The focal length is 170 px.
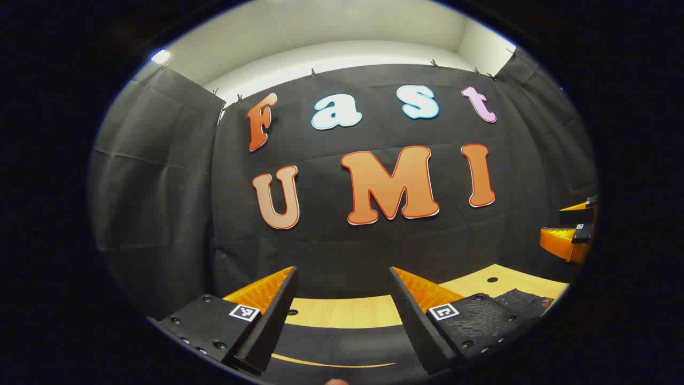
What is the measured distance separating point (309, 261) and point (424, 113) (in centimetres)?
95.1

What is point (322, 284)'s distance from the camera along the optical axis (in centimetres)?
69.8

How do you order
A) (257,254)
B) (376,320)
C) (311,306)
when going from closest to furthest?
(376,320), (311,306), (257,254)

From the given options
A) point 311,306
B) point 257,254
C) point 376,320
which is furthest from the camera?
point 257,254

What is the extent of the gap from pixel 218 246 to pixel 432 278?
1.17 m

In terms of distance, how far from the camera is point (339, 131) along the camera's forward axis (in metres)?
0.74

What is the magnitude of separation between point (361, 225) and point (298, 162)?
1.416 ft

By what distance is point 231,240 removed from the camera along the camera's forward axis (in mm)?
820

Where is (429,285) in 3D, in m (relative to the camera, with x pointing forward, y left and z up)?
(0.096, -0.064, -0.073)

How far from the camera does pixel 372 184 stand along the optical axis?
68.0 centimetres

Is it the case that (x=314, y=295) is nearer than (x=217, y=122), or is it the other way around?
(x=314, y=295)

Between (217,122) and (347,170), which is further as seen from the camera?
(217,122)

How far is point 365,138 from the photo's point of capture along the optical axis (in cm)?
71.0

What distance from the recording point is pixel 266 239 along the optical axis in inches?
31.44

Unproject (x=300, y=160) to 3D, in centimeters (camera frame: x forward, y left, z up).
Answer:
(77.1, 19.4, 18.8)

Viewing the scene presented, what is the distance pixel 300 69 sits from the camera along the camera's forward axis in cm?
93.4

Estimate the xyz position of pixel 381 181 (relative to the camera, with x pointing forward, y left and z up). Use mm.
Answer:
(672, -161, 69)

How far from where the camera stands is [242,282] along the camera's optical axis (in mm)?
800

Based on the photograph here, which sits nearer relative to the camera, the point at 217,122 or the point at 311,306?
the point at 311,306

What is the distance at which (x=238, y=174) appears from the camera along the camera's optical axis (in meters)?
0.85

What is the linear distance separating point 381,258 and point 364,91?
0.92 meters

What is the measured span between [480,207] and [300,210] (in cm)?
77.9

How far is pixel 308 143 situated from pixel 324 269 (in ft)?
2.19
